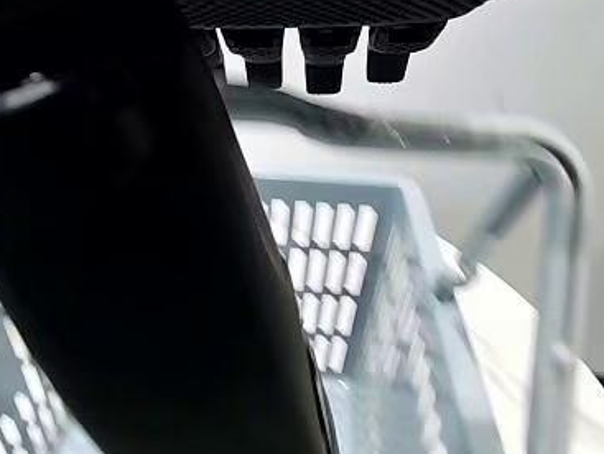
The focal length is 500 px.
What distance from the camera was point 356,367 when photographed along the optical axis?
404mm

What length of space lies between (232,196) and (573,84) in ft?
2.283

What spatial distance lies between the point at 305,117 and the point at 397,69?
1.49 inches

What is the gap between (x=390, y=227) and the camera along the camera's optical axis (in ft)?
1.133

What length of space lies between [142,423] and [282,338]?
0.021 m

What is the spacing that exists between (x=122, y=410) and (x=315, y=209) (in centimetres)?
28.4

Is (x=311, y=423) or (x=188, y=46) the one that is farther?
(x=311, y=423)

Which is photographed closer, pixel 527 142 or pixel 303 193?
pixel 527 142

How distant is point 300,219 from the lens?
1.150ft

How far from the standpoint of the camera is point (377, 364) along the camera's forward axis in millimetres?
367

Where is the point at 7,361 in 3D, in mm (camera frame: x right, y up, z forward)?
(-177, -80, 304)

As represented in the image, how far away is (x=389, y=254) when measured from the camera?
0.349 meters

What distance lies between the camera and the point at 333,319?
391 mm

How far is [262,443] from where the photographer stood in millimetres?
78

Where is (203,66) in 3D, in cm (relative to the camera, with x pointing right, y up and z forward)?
(-1.1, 1.8, 5.5)

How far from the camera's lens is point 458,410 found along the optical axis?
0.693 ft

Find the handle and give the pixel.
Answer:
(558, 260)

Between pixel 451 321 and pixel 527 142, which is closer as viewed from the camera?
pixel 527 142
